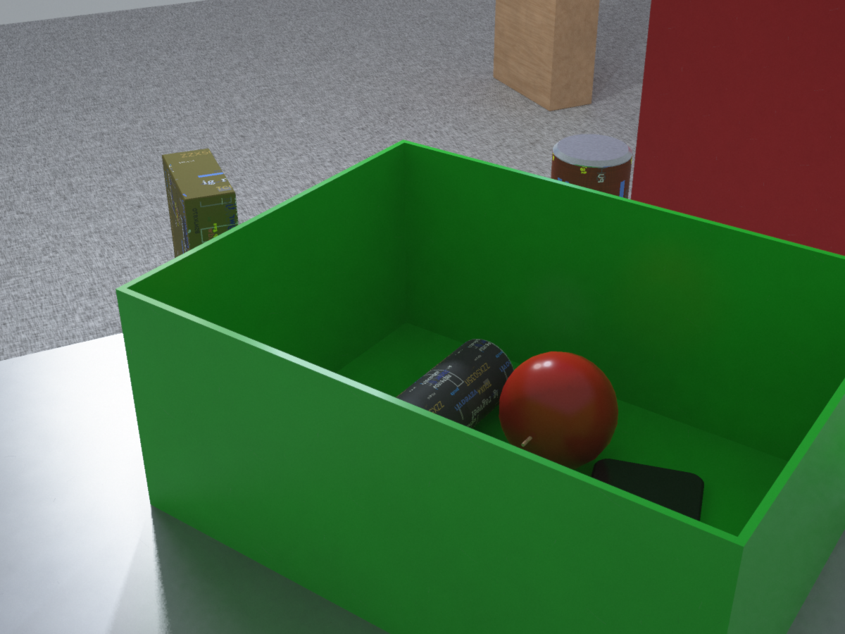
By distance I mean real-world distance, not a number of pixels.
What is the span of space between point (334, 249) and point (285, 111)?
317.5 cm

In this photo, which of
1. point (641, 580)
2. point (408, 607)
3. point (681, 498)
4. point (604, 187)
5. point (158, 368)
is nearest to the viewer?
point (641, 580)

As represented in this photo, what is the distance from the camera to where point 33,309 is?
8.967 feet

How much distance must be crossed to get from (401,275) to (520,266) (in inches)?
4.67

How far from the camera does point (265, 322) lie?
806 mm

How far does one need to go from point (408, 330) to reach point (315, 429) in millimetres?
343

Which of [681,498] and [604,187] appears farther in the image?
[604,187]

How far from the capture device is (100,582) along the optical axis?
2.306ft

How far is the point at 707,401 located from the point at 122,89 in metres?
3.671

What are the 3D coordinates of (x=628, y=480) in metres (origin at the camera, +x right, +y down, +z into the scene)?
(0.143, 0.113, 0.772)

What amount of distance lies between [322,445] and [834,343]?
35.6 cm

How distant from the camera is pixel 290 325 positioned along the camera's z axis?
0.833 m

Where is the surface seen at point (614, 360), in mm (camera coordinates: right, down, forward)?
(148, 33, 857)

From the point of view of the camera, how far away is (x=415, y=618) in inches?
25.36

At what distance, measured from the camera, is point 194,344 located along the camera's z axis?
2.157 feet

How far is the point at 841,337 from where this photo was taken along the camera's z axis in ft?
2.423

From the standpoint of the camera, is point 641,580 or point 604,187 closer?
point 641,580

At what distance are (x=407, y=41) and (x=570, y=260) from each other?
3959 mm

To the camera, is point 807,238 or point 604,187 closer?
point 604,187

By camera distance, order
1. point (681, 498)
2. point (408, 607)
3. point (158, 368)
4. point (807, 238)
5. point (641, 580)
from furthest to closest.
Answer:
point (807, 238)
point (681, 498)
point (158, 368)
point (408, 607)
point (641, 580)

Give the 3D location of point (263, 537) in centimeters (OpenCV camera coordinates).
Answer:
(-10.1, 13.9, 70.2)

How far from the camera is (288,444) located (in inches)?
25.39

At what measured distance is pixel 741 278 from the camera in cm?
76.3
